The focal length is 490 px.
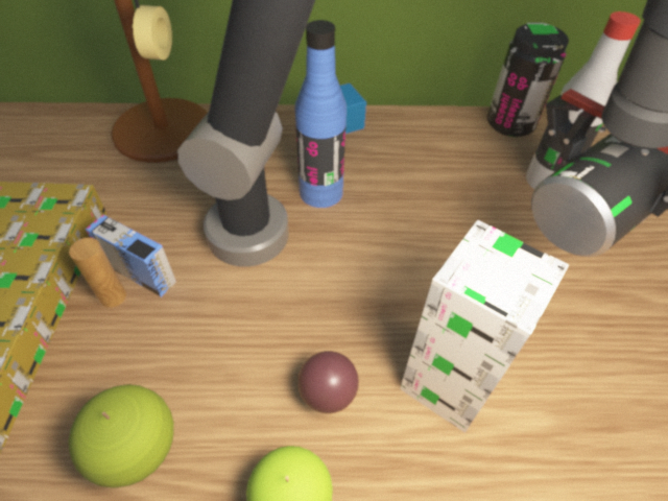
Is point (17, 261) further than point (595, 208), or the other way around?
point (17, 261)

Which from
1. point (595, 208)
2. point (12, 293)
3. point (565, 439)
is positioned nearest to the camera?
point (595, 208)

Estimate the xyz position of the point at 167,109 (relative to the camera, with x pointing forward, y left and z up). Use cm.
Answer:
(76.5, 26.0, 22.1)

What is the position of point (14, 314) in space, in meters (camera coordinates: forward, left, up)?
(0.483, 0.316, -0.063)

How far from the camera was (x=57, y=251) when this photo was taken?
534mm

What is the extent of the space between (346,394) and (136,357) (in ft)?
0.753

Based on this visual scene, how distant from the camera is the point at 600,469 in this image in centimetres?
45.2

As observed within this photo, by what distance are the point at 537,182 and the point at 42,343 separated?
0.636 m

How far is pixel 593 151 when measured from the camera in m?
0.395

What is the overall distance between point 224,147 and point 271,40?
0.382 feet

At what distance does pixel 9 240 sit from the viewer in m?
0.543

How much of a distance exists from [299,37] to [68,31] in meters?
0.885

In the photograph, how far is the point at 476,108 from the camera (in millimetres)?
805

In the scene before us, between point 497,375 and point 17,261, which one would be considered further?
point 17,261

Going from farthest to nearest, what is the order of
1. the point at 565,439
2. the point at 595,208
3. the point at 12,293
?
the point at 12,293 > the point at 565,439 > the point at 595,208

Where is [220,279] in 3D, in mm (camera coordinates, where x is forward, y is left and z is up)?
(579, 134, -34)

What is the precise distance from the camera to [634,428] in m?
0.476

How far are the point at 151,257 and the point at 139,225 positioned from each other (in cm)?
13.3

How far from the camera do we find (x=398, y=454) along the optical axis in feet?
1.498

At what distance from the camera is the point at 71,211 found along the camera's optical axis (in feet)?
1.876

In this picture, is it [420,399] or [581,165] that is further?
[420,399]

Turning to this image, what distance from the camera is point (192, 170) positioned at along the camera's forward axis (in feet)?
1.615

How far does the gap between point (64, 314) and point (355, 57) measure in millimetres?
811
